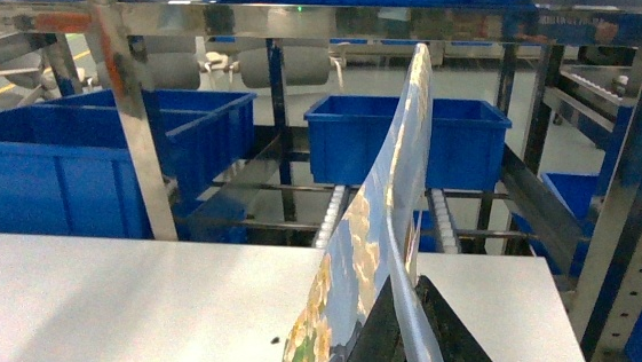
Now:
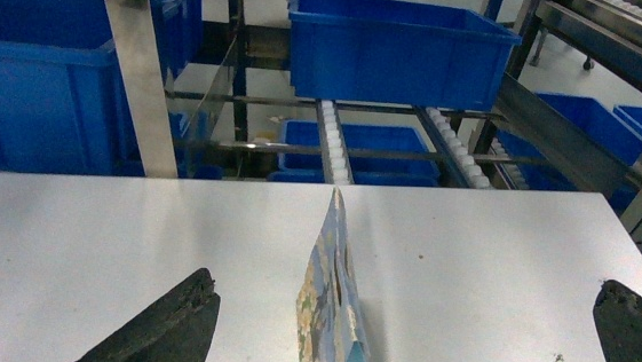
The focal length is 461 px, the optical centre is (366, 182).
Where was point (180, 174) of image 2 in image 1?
[180, 238]
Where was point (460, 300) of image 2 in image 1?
hidden
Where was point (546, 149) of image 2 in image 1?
[538, 223]
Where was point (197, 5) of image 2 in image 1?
[248, 113]
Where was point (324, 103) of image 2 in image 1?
[337, 187]
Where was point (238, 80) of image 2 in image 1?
[284, 172]
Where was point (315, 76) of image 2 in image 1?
[328, 164]
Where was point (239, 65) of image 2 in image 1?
[284, 160]
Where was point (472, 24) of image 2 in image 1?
[483, 114]
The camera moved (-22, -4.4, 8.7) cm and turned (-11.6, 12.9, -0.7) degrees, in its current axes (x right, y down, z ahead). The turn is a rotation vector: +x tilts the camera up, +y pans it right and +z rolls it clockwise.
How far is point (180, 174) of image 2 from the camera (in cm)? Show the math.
In image 1: (180, 238)
Lens distortion: small
With the camera's turn undone = (180, 238) rotated by (11.6, -12.9, 0.7) degrees = (45, 142)
Parallax in x = 45 − 180 = -135 px
Pixels from centre = 45 − 366 = -321 px
Depth = (focal length × move right − pixels from centre × move ahead) / parallax = (461 × (-22) − (-321) × 8.7) / (-135) = (-10142 − (-2792.7)) / (-135) = -7349.3 / (-135) = 54.4 cm
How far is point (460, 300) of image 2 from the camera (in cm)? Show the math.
In image 1: hidden, so can't triangulate
Depth by eye ≈ 46.6 cm
